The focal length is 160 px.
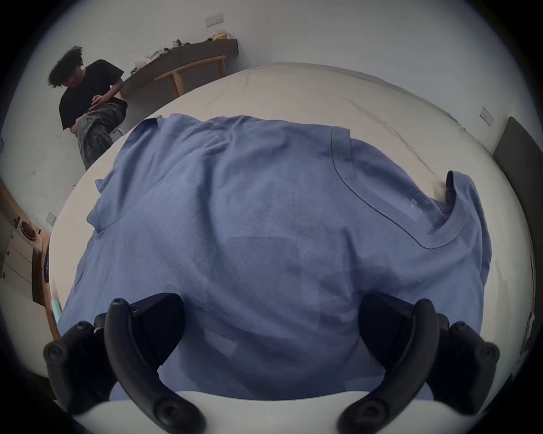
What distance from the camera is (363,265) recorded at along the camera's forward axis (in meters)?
0.118

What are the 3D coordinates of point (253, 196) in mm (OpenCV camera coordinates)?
(-15, -17, 132)

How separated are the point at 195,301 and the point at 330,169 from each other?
19.5 cm

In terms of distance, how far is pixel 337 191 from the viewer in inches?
6.29

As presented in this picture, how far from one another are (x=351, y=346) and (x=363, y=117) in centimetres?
29.7

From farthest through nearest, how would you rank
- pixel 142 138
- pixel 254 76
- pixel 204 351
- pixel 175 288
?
pixel 254 76, pixel 142 138, pixel 175 288, pixel 204 351

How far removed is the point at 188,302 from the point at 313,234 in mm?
127

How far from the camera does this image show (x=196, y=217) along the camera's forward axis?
0.484 ft

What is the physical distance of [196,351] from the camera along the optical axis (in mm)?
97

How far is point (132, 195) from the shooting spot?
0.185m

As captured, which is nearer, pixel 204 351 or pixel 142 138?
pixel 204 351

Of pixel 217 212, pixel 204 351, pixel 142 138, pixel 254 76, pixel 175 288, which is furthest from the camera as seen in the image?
pixel 254 76

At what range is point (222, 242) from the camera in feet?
0.459

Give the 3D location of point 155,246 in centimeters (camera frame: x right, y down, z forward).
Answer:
(-12.4, 3.1, 14.2)

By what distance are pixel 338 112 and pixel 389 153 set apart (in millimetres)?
110

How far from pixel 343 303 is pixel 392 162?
179 mm

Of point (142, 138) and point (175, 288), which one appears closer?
point (175, 288)

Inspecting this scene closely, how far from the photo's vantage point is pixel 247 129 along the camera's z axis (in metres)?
0.214

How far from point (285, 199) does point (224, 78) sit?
2.033 ft

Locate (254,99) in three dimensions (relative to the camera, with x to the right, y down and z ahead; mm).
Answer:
(-32, -217, 244)

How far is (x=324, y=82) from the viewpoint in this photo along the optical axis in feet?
1.097

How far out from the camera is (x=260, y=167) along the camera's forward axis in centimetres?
17.7

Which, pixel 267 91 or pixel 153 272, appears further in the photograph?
pixel 267 91
